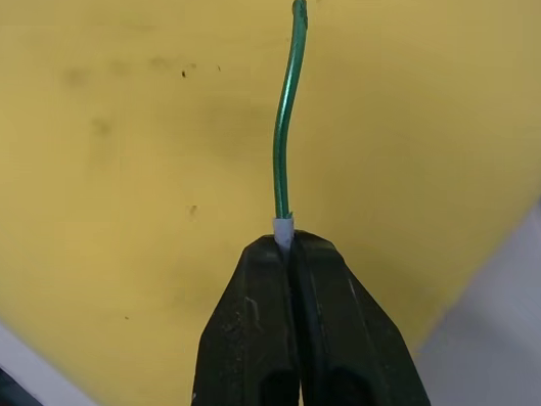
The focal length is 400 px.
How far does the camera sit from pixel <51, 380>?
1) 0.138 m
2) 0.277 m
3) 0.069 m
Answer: 1
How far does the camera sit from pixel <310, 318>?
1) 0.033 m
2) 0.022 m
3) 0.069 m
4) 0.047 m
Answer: 3
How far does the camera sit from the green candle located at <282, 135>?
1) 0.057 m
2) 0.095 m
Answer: 2
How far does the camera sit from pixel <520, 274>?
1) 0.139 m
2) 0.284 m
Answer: 1
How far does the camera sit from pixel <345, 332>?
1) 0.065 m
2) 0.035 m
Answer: 1
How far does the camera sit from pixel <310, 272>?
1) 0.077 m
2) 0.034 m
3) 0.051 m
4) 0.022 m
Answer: 1
